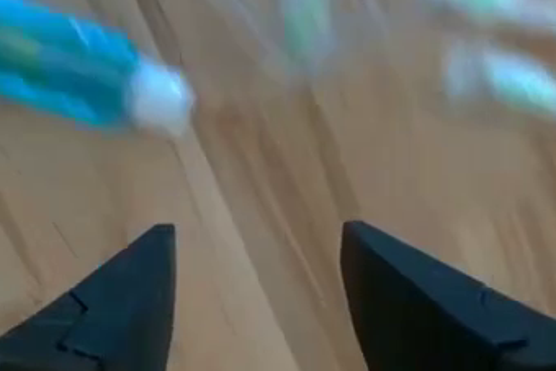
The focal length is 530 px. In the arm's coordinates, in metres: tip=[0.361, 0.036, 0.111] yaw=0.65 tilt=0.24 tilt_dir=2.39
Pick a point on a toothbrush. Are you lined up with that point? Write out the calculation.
Toothbrush: pixel (497, 75)
Spot straight below the gripper: (253, 163)
Gap right in the picture ≈ 0.095 m
Gap up in the picture ≈ 0.036 m
Picture right, in the arm's axes = (cos(yaw), sin(yaw)) = (cos(0.65), sin(0.65)) = (0.796, 0.605)
Picture up, in the arm's axes = (-sin(yaw), cos(yaw)) = (-0.605, 0.796)
Move = gap right · picture right + gap up · picture up = 0.095 · (0.796, 0.605) + 0.036 · (-0.605, 0.796) = (0.054, 0.086) m
Target = tip + move = (0.361, 0.036) + (0.054, 0.086) = (0.415, 0.122) m
Distance to move = √(0.054² + 0.086²) = 0.102 m
Lined up (within 0.02 m)? 0.102 ≥ 0.02, so no
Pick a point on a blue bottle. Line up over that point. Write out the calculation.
Blue bottle: pixel (54, 61)
Spot straight below the gripper: (253, 163)
Gap right in the picture ≈ -0.075 m
Gap up in the picture ≈ 0.040 m
Picture right, in the arm's axes = (cos(yaw), sin(yaw)) = (cos(0.65), sin(0.65)) = (0.796, 0.605)
Picture up, in the arm's axes = (-sin(yaw), cos(yaw)) = (-0.605, 0.796)
Move = gap right · picture right + gap up · picture up = -0.075 · (0.796, 0.605) + 0.040 · (-0.605, 0.796) = (-0.084, -0.014) m
Target = tip + move = (0.361, 0.036) + (-0.084, -0.014) = (0.277, 0.022) m
Distance to move = √((-0.084)² + (-0.014)²) = 0.085 m
Lined up before the move (within 0.02 m)? 0.085 ≥ 0.02, so no
